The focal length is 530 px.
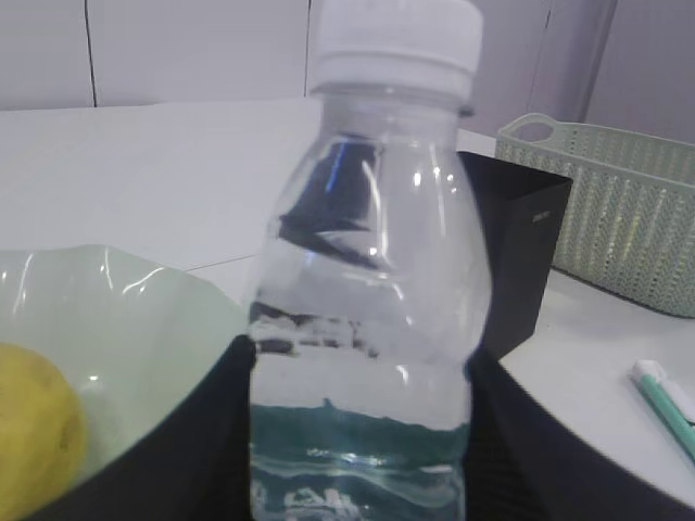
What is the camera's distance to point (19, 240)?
15.29 inches

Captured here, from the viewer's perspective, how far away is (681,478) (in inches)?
9.12

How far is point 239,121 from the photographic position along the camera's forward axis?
754mm

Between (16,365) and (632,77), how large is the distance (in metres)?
1.355

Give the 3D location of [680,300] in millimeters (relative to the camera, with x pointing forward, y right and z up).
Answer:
(350, 215, -37)

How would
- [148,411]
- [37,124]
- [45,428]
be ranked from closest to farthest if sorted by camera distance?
[45,428] < [148,411] < [37,124]

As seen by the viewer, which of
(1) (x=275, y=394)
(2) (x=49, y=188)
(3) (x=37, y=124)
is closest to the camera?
(1) (x=275, y=394)

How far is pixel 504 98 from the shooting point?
122.7cm

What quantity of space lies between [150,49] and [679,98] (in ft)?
3.437

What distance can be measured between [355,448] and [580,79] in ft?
4.737

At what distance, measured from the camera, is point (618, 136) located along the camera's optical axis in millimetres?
491

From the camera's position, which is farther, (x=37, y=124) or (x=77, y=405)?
(x=37, y=124)

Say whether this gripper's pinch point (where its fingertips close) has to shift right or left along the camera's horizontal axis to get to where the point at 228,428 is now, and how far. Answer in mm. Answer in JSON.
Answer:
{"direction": "left", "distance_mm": 21}

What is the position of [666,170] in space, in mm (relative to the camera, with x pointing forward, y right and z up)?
(465, 274, 62)

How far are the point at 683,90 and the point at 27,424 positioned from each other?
130.6 centimetres

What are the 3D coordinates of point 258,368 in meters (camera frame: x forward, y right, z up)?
(0.086, -0.014, -0.020)

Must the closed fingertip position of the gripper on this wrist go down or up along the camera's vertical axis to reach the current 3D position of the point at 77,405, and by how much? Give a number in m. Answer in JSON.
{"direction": "down", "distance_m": 0.027}

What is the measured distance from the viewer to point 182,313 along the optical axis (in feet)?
0.786

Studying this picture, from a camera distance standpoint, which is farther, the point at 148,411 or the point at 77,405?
the point at 148,411

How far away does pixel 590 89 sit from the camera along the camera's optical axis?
133.7 cm

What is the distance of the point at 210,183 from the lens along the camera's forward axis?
1.724ft

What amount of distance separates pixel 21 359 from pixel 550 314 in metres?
0.294

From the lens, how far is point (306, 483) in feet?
0.273

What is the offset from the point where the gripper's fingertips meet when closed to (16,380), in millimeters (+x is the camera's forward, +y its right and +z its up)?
(56, -111, -13)

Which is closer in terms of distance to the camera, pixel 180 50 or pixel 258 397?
pixel 258 397

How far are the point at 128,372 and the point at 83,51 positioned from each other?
67.7cm

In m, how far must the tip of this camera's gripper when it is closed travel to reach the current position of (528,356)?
0.210
